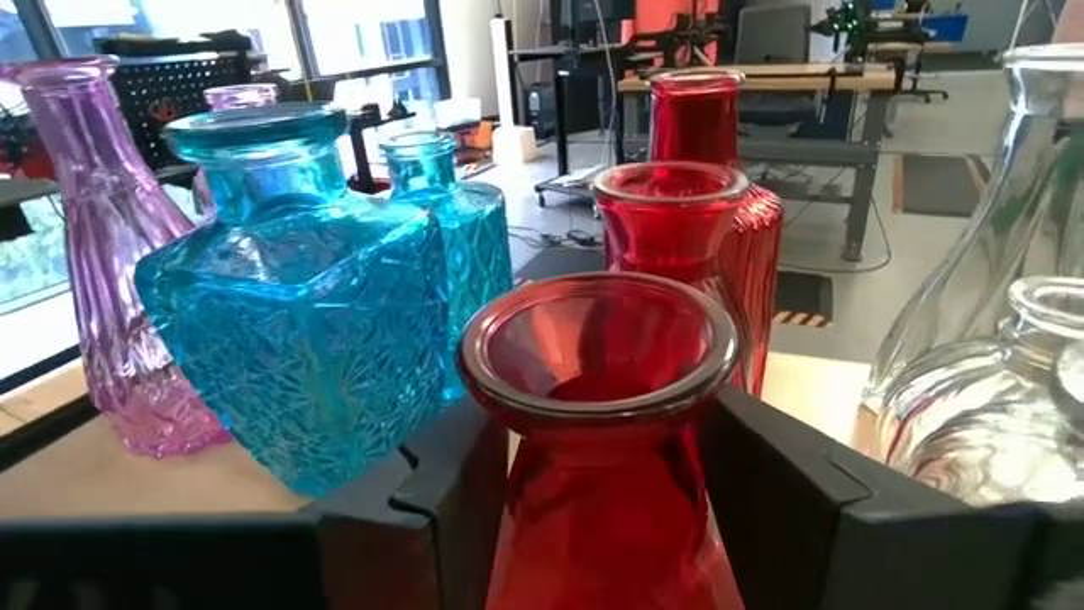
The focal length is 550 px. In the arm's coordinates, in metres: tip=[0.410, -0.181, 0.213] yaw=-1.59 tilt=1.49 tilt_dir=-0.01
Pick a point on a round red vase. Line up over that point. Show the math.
Round red vase: pixel (603, 354)
Going straight down, the gripper lands at: (607, 399)
Offset right in the picture ≈ 0.000 m
Offset up in the picture ≈ -0.002 m
Picture right, in the arm's axes = (cos(yaw), sin(yaw)) = (cos(-1.59), sin(-1.59)) = (-0.019, -1.000)
Picture up, in the arm's axes = (-sin(yaw), cos(yaw)) = (1.000, -0.019)
Move = offset right · picture right + offset up · picture up = 0.000 · (-0.019, -1.000) + (-0.002) · (1.000, -0.019) = (-0.002, 0.000) m
Goal = tip + move = (0.410, -0.181) + (-0.002, 0.000) = (0.408, -0.181) m
Distance to move = √((-0.002)² + 0.000²) = 0.002 m
Lined up before the move (within 0.02 m)? 0.002 < 0.02, so yes
